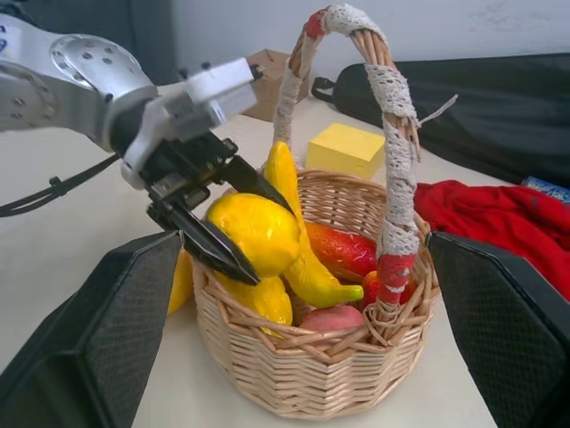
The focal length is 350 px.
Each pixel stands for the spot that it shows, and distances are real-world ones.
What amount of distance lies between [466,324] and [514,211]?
17.37 inches

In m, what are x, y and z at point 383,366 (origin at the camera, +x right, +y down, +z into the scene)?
(0.066, 0.100, 0.228)

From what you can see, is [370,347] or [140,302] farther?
[370,347]

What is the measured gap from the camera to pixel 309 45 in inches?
9.65

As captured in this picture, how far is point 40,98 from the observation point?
214mm

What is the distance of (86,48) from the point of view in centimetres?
22.3

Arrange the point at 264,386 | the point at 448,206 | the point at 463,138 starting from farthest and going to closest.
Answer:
the point at 463,138, the point at 448,206, the point at 264,386

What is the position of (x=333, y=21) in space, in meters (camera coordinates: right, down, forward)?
(0.029, -0.106, 0.196)

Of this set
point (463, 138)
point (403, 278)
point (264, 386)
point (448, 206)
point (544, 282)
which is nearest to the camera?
point (544, 282)

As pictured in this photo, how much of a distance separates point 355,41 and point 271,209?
0.354 ft

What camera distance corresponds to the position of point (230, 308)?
0.711ft

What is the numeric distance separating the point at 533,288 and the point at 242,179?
218 millimetres

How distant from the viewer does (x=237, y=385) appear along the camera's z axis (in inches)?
10.18

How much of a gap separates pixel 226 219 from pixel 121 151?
8.8cm

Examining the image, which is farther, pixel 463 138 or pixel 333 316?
pixel 463 138

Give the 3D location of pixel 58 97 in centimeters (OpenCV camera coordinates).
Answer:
(-13.8, -7.1, 21.7)

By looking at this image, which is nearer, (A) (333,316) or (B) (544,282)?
(B) (544,282)

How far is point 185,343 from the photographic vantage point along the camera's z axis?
0.297 m

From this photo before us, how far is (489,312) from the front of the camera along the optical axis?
2.81 inches

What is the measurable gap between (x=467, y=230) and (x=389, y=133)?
328 millimetres

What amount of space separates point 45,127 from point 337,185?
24.9 cm

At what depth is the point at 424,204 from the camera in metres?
0.479

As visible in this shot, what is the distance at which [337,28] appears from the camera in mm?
193
